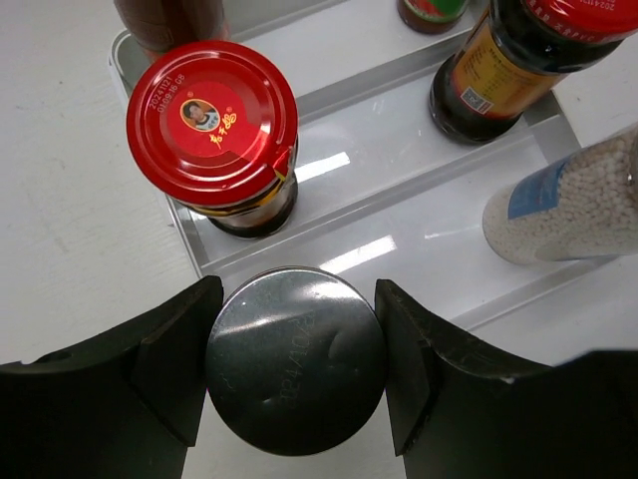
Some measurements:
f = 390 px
Comparing how far the red-lidded jar and the silver-topped shaker are from the camera, the nearer is the silver-topped shaker.
A gripper closing on the silver-topped shaker needs an opening of about 2.1 inches.
As far as I can tell, the white stepped tray is 11.5 inches from the camera.
